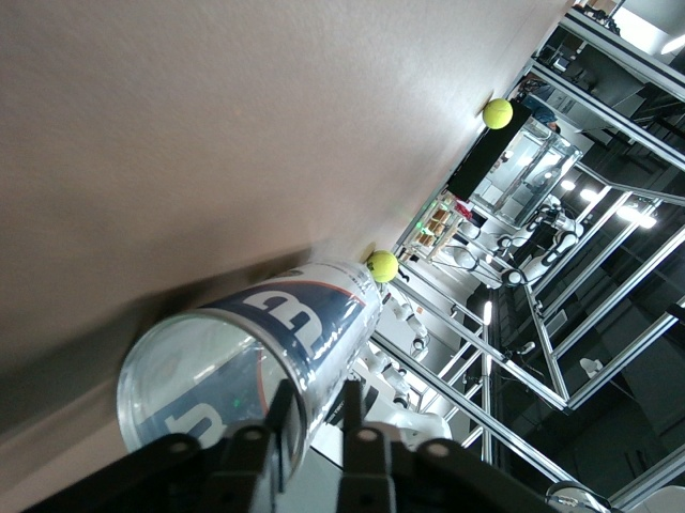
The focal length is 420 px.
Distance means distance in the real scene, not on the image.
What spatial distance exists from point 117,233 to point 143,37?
4.8cm

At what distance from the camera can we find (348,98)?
18.0 cm

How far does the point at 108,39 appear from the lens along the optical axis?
0.220ft

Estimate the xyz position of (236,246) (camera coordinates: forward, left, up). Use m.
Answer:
(0.175, 0.046, 0.006)

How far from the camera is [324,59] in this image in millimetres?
137

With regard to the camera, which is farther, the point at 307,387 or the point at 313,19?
the point at 307,387

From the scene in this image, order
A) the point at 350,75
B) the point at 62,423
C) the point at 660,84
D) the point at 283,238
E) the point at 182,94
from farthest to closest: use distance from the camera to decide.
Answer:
1. the point at 660,84
2. the point at 283,238
3. the point at 350,75
4. the point at 62,423
5. the point at 182,94

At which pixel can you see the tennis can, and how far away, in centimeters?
[257,357], 22.6 centimeters

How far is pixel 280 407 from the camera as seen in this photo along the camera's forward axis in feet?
0.447

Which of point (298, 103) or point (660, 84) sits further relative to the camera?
point (660, 84)

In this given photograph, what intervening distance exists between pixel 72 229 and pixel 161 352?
8.9 centimetres

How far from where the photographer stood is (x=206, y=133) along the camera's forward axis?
0.349 feet

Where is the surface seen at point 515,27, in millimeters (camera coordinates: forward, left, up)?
(516, -213, 294)

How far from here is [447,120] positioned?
0.543 m

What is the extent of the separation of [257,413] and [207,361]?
3.7 cm

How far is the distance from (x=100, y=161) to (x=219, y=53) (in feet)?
0.116

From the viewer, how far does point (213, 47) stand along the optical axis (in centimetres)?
8.9

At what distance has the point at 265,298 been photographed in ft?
0.568
